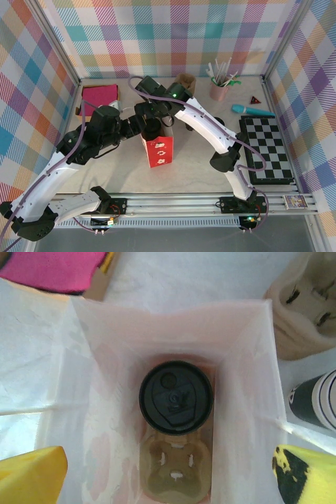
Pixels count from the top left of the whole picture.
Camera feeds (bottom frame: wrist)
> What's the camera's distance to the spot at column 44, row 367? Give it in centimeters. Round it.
The spot at column 44, row 367 is at a depth of 41cm.
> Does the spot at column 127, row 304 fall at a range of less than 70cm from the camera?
Yes
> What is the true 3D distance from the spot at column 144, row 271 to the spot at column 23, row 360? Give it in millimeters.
A straight line from the spot at column 144, row 271 to the spot at column 23, row 360 would be 305mm long.
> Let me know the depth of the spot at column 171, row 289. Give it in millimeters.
The spot at column 171, row 289 has a depth from the camera of 396mm.
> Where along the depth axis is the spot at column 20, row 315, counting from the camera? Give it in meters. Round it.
Measured from the camera, the spot at column 20, row 315 is 0.43m away.
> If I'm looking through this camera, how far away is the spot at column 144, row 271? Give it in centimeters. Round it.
Seen from the camera, the spot at column 144, row 271 lies at a depth of 41cm.
